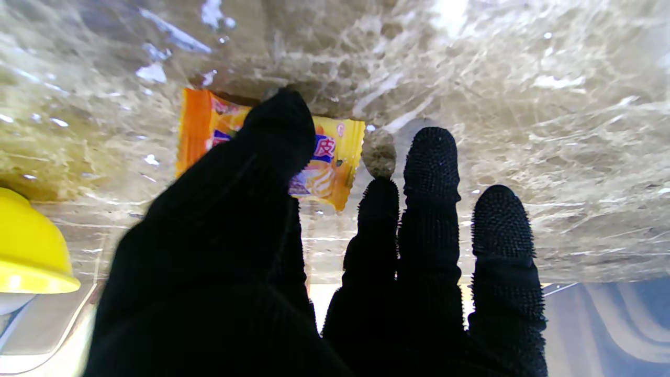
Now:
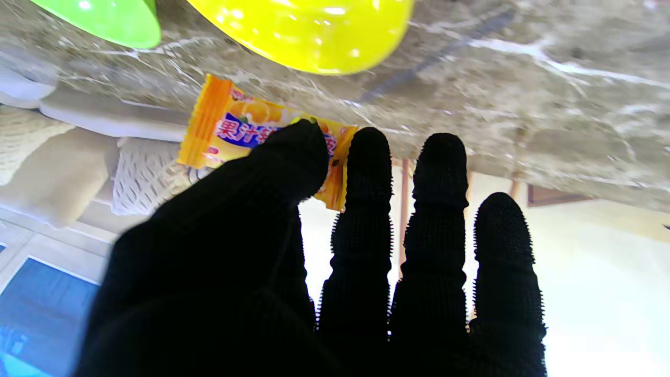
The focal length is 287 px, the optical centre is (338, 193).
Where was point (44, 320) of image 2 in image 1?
out of view
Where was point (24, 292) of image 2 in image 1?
out of view
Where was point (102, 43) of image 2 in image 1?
out of view
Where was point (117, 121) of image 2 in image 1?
out of view
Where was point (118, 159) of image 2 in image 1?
out of view
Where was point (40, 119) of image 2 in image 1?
out of view
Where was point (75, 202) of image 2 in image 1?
out of view
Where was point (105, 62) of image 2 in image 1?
out of view
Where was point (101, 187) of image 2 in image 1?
out of view
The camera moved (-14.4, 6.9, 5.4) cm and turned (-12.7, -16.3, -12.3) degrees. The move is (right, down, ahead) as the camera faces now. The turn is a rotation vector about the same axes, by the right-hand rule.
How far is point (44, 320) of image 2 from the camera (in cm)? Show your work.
Match in image 1: out of view, so can't triangulate
Depth ≈ 41.1 cm
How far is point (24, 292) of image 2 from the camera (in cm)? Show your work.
Match in image 1: out of view, so can't triangulate
Depth ≈ 43.4 cm
